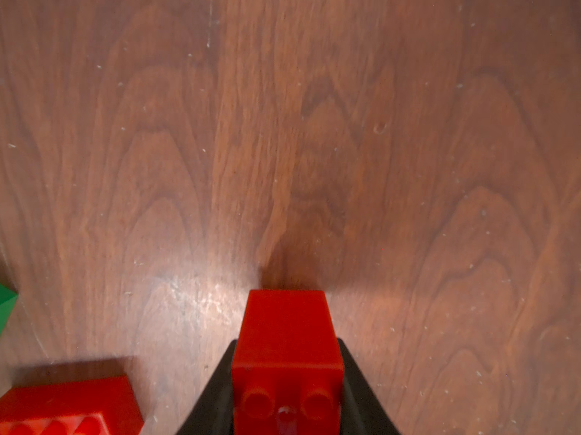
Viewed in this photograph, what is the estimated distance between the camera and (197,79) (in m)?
0.092

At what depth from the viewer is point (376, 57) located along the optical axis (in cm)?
9.3

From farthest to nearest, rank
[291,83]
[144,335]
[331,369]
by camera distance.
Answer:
[144,335] > [291,83] > [331,369]

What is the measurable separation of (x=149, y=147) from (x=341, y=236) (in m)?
0.086

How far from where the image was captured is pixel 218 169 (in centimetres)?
10.1

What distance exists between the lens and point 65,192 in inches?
3.98

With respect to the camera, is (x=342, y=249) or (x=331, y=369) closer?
(x=331, y=369)

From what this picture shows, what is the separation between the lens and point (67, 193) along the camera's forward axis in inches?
3.99

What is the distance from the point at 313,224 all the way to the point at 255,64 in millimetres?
62

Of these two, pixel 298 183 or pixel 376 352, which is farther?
pixel 376 352

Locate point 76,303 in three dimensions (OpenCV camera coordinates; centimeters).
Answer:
(-9.8, 3.7, 11.4)

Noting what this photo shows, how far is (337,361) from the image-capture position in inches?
2.95

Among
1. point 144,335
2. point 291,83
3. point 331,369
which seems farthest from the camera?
point 144,335

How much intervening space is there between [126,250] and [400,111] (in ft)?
0.415

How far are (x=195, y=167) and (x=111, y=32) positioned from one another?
5.2 centimetres

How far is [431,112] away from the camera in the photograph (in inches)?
3.88

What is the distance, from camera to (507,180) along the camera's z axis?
0.349 ft

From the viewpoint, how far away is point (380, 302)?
0.119 metres

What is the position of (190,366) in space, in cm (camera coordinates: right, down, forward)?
(-5.0, 6.9, 12.4)

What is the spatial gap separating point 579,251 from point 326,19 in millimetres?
147

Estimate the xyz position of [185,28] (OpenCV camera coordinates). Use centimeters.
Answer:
(-3.8, -6.4, 8.8)

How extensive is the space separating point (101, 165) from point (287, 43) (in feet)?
0.280

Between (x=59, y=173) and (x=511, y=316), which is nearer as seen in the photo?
(x=59, y=173)
